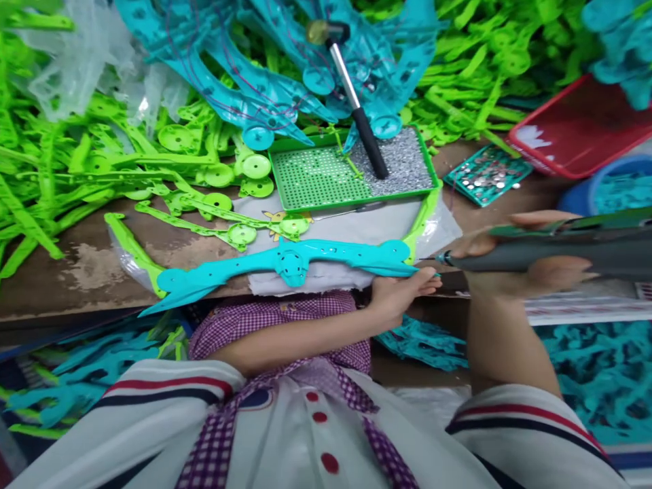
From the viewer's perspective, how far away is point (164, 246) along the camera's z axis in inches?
12.50

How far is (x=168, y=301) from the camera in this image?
0.922 feet

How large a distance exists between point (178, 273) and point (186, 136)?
0.258m

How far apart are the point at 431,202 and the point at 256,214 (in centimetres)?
28.2

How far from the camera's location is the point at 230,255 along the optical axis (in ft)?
1.078

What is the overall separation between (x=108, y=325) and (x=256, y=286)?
0.843m

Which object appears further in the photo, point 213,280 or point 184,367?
point 213,280

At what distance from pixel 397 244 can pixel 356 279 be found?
96 mm

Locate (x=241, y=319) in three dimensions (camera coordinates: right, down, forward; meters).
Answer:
(-0.155, 0.181, 0.371)

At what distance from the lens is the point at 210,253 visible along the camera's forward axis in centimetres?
32.6

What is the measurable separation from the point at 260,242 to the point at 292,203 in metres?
0.100

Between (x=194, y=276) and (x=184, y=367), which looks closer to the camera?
(x=184, y=367)

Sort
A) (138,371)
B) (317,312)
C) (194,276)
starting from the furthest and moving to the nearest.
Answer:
(317,312)
(194,276)
(138,371)

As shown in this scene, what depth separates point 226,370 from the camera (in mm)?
228

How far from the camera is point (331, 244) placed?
0.331m

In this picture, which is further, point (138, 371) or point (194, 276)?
point (194, 276)

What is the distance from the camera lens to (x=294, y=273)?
1.015 feet

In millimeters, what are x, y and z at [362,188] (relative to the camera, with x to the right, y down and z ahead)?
(59, -122, 362)

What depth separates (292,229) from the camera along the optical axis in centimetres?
34.1

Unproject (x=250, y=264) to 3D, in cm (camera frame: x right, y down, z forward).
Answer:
(-11.3, 4.0, 30.5)

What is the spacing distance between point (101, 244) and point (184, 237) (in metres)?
0.136

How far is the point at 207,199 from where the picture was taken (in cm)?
31.6

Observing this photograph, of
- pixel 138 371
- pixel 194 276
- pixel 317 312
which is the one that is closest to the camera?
pixel 138 371
